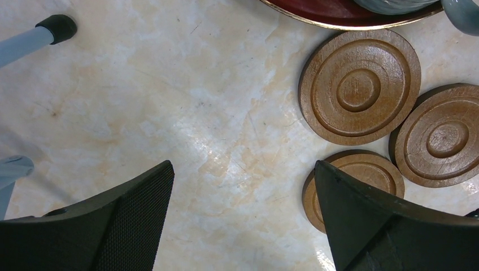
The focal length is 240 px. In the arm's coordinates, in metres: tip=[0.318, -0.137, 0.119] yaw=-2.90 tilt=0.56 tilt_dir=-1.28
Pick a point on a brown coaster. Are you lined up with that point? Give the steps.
Brown coaster: pixel (360, 82)
Spot straight below the gripper: (246, 123)
Offset right in the picture ~ 0.105 m
Offset up in the picture ~ 0.043 m
Picture right, in the arm's axes = (cos(yaw), sin(yaw)) = (cos(-2.90), sin(-2.90)) = (-0.971, -0.239)
Picture up, in the arm's axes = (-sin(yaw), cos(yaw)) = (0.239, -0.971)
Move = offset right * picture right + offset up * picture up = 0.105 * (-0.971, -0.239) + 0.043 * (0.239, -0.971) = (-0.092, -0.067) m
New position = tip + move = (0.318, -0.137) + (-0.092, -0.067) = (0.226, -0.204) m
Distance to move = sqrt((-0.092)**2 + (-0.067)**2) = 0.114 m
Lined up (within 0.02 m)? 0.114 >= 0.02, so no
